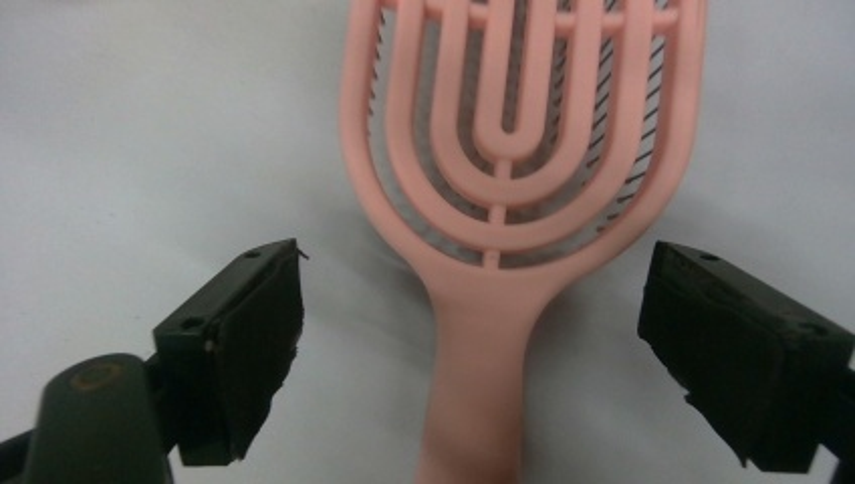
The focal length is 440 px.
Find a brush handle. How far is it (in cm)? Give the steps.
Location: (472, 422)
Edges: (433, 389), (523, 399)
Apparent span = sqrt((523 - 433)**2 + (399 - 389)**2) = 91 px
Real span ~ 2.0 cm
Depth = focal length * real span / apparent span = 440 * 2.0 / 91 = 9.7 cm
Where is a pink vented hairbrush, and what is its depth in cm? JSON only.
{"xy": [521, 101], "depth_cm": 9.3}
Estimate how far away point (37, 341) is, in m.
0.122
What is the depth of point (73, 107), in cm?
12.8
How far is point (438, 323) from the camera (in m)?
0.098
